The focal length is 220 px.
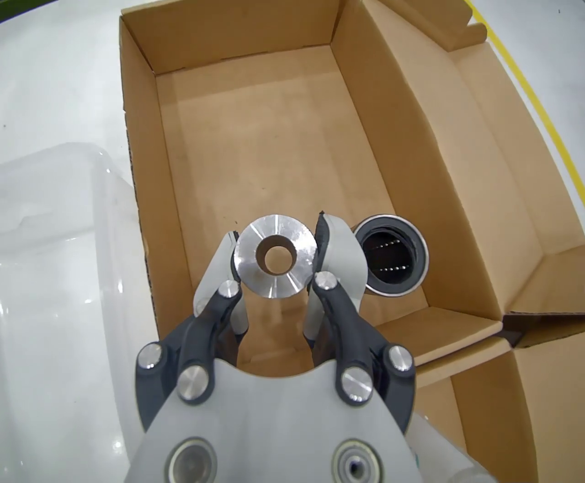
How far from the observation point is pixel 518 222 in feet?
0.601

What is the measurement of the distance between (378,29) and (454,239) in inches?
7.35

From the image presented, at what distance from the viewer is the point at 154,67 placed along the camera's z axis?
219 millimetres

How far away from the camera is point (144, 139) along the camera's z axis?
16.7 centimetres

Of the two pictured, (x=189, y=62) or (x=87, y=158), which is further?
(x=189, y=62)

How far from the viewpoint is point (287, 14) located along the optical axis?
205 mm

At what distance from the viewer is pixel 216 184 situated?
0.209m

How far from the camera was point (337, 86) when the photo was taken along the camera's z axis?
0.236 meters

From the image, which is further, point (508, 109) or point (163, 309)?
point (508, 109)

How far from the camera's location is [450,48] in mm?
273

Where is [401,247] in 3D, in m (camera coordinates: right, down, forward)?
(0.078, 0.009, 0.142)

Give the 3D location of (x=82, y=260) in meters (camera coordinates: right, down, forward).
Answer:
(-0.185, 0.024, 0.195)

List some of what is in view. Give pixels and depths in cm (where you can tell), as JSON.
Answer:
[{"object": "flat silver metal ring", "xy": [249, 264]}, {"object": "black cylindrical bearing", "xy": [392, 260], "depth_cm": 14.6}, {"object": "brown cardboard box", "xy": [256, 137], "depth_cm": 22.0}]

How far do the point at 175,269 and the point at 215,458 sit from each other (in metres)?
0.139

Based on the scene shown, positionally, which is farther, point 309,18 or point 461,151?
point 309,18

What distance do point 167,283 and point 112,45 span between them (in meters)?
0.302

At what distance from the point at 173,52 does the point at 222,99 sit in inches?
2.54

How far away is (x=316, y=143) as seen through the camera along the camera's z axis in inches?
8.72
